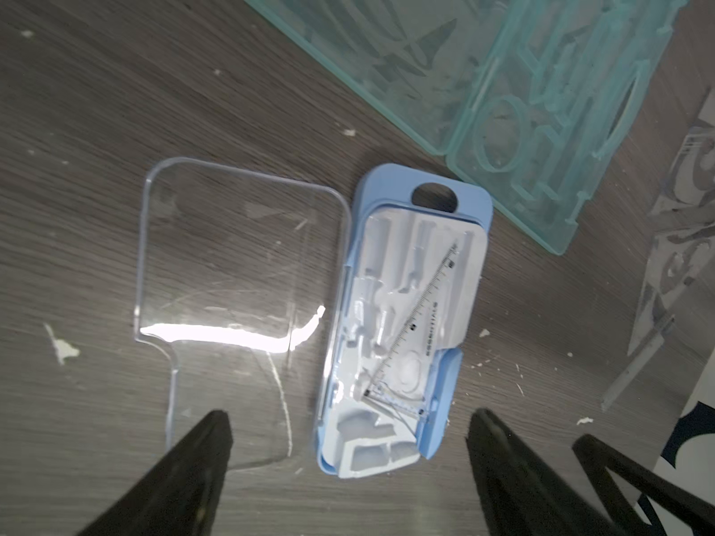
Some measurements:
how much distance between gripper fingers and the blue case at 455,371 0.155 m.
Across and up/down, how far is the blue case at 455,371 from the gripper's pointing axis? Right by 0.085 m / down by 0.081 m.
